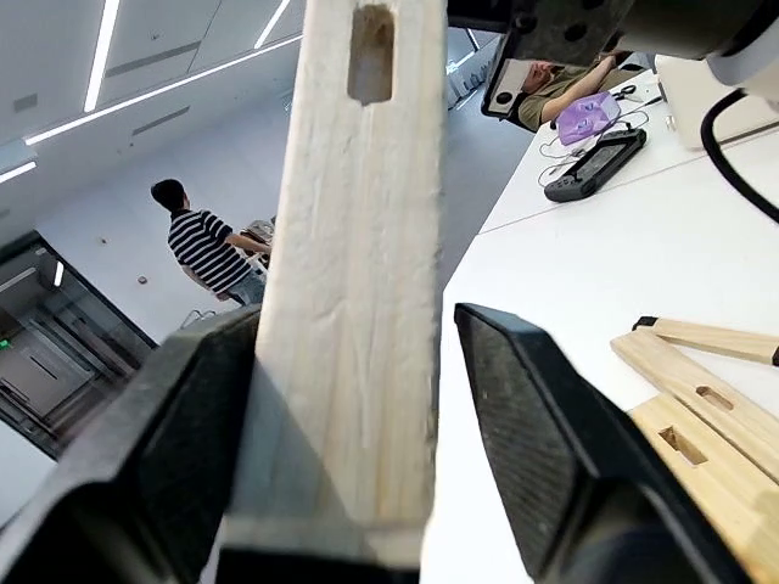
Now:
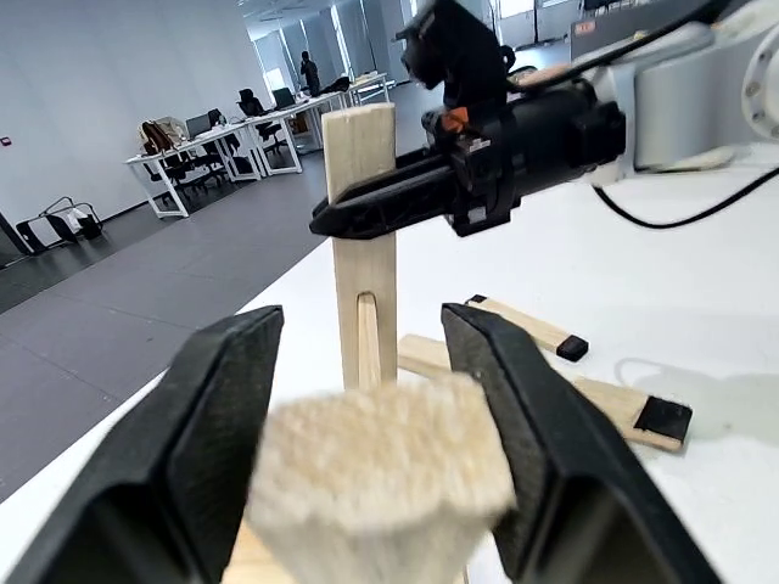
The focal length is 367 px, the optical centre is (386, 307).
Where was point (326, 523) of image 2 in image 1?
moved
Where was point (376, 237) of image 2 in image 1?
moved
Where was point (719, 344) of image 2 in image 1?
out of view
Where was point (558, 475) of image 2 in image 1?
on the gripper
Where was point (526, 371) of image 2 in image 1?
on the gripper
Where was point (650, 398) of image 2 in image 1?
out of view
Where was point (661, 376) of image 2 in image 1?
out of view
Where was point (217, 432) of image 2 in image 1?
on the gripper
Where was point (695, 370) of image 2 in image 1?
out of view
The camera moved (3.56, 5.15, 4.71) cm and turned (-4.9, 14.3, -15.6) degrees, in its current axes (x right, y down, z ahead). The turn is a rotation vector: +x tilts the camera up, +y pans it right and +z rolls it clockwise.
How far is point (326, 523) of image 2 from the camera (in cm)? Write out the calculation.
Match in image 1: it moved, so can't triangulate
Depth by eye ≈ 5.2 cm
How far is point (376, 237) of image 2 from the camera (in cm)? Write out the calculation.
Match in image 1: it moved, so can't triangulate
Depth by eye ≈ 20.4 cm
